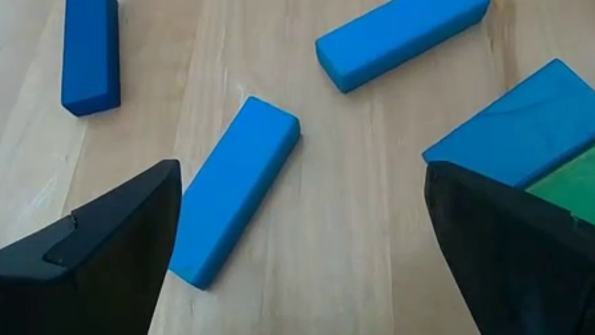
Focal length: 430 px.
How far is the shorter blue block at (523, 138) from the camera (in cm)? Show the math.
Real span ≈ 3.1 cm
Edge pixels: (496, 100), (548, 173)
Span in the image = √((548 − 496)² + (173 − 100)²) = 90 px
Distance = focal length × real span / span in the image = 430 × 3.1 / 90 = 14.8 cm
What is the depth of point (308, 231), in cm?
16.8
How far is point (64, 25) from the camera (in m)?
0.23
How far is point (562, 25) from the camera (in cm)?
18.9
